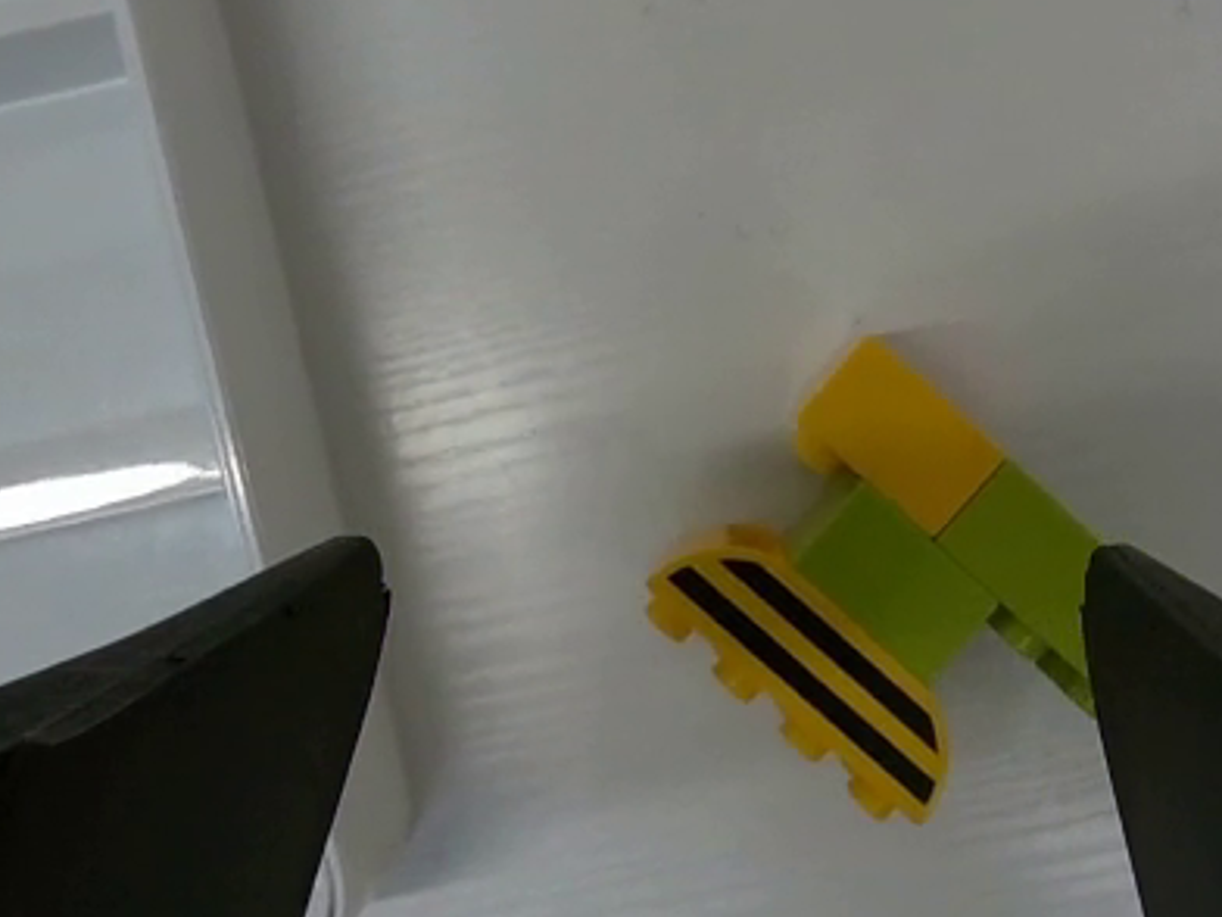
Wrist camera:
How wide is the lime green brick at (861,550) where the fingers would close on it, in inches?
roughly 0.7 inches
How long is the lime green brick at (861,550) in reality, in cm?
Somewhere around 3.4 centimetres.
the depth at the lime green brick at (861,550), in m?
Roughly 0.206 metres from the viewpoint.
